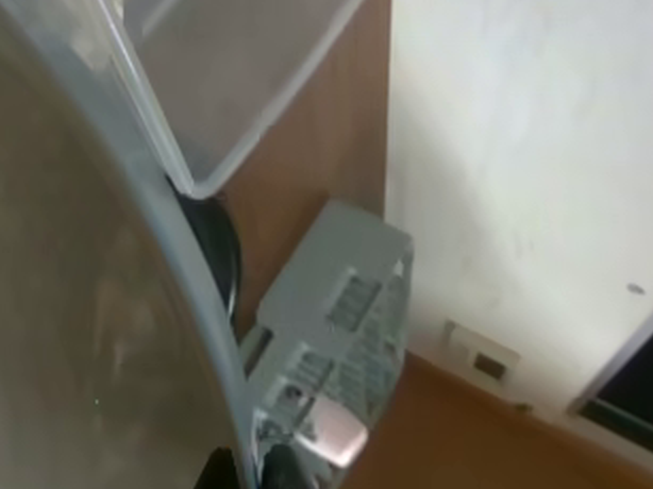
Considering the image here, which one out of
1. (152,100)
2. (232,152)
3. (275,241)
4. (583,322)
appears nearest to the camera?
(152,100)

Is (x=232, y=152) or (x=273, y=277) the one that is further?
(x=273, y=277)

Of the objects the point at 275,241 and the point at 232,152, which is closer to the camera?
the point at 232,152

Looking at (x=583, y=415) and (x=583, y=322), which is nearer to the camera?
(x=583, y=322)

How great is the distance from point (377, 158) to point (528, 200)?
18.6 centimetres

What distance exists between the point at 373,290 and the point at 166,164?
1.602ft

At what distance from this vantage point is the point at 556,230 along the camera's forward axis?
0.869 m

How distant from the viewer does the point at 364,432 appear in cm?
84.7

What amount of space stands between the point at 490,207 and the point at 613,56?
308 millimetres

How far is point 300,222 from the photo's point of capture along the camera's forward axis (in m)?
0.711

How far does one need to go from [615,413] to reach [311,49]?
1.100 metres

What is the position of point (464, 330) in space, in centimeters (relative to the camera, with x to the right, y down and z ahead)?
(23.9, 15.1, 124.7)

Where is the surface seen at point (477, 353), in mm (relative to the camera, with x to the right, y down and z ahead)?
(273, 201, 1307)

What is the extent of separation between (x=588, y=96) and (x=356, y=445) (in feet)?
1.544

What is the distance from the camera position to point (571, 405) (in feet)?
4.180

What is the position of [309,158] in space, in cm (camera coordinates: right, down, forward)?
(-1.8, -8.2, 65.8)

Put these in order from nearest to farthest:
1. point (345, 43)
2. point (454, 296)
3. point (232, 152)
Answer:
point (232, 152), point (345, 43), point (454, 296)

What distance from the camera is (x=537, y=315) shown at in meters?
1.064

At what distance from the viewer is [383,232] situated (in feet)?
2.442

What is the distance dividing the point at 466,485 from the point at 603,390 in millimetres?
330

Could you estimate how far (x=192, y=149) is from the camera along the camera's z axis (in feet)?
0.919

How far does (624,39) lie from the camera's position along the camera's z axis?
0.594m

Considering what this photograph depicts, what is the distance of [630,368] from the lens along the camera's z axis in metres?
1.067
